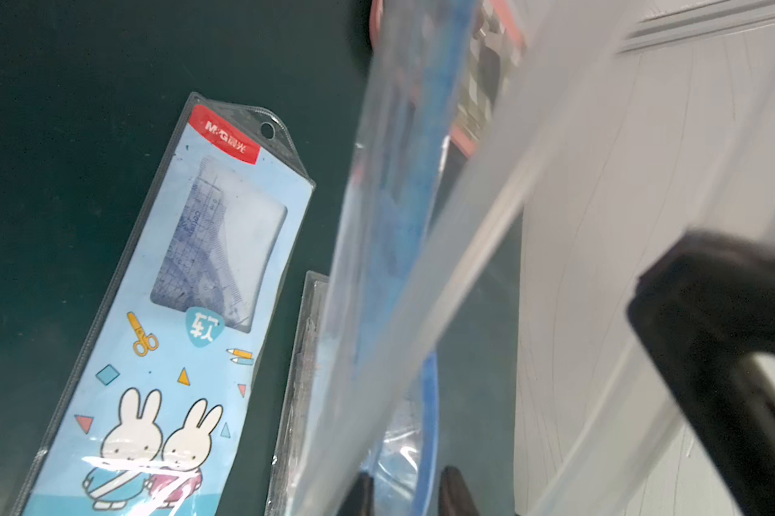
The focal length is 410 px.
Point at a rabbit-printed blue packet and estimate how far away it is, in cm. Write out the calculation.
Location: (159, 370)
Opposite edges: (84, 363), (243, 432)
Span in the image = sqrt((243 - 84)^2 + (432 - 363)^2) = 173 px
Physical span: about 8.0 cm
Depth = focal length * physical span / span in the image = 410 * 8.0 / 173 = 19.0 cm
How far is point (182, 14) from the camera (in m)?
0.200
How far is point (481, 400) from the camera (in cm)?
53.0
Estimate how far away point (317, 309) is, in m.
0.277
